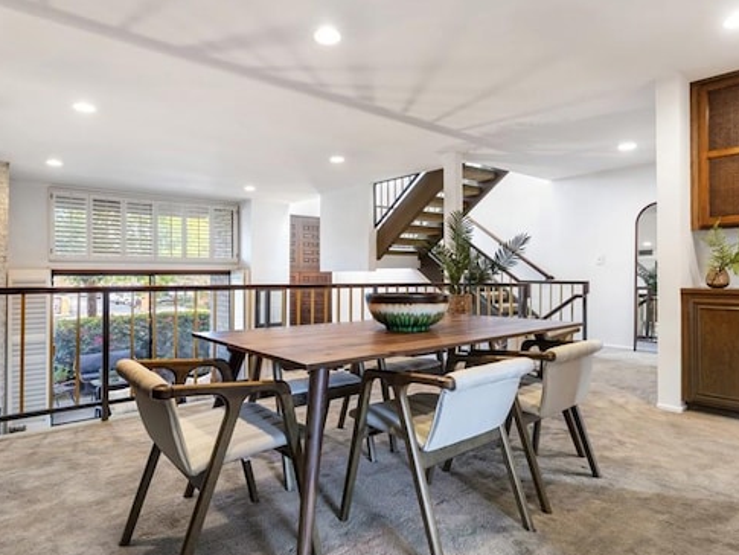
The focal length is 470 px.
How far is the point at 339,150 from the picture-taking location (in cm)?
512

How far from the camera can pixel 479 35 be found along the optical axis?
2.75 m

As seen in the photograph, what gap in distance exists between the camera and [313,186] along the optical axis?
7.09 m

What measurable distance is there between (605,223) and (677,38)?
3.82 m

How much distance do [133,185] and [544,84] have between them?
5706 millimetres

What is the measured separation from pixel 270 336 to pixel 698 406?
312 centimetres

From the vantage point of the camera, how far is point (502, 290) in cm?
589

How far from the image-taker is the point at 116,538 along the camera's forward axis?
163 centimetres

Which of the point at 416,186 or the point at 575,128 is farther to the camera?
the point at 416,186

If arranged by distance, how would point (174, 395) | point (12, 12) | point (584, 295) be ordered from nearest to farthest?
point (174, 395)
point (12, 12)
point (584, 295)

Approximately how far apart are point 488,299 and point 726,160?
263cm

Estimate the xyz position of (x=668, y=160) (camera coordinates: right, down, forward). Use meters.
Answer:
(2.11, -0.82, 3.40)

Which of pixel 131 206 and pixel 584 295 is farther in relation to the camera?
pixel 131 206

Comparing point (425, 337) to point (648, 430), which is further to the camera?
point (648, 430)

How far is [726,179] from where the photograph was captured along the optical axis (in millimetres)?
3323

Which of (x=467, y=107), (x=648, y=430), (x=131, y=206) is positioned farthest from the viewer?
(x=131, y=206)

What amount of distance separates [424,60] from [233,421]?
2.59 m

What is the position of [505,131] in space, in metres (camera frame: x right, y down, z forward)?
(1.29, -1.38, 4.54)

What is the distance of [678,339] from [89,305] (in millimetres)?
7240

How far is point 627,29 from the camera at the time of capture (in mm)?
2721

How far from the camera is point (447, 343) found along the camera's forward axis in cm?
190

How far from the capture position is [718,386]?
3.21 meters

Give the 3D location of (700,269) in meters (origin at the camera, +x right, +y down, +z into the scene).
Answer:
(2.47, -0.06, 3.57)
